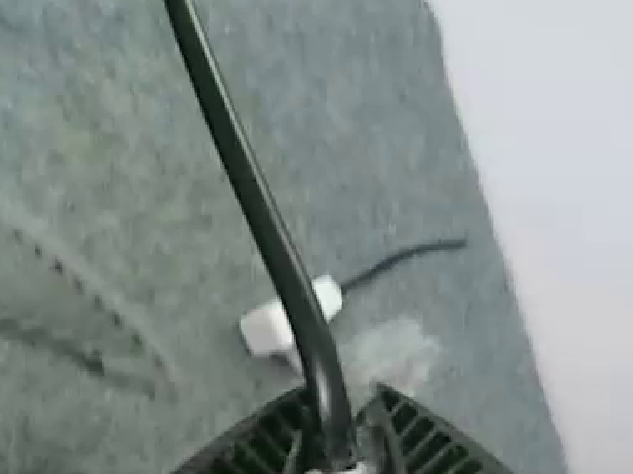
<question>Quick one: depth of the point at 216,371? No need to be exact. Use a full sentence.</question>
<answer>The point at 216,371 appears at a camera distance of 37 centimeters.</answer>
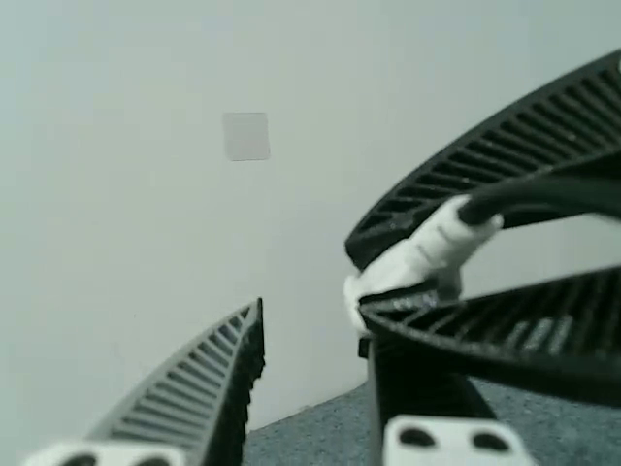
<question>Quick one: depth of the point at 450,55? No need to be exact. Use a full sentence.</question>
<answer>The point at 450,55 appears at a camera distance of 64 centimeters.</answer>
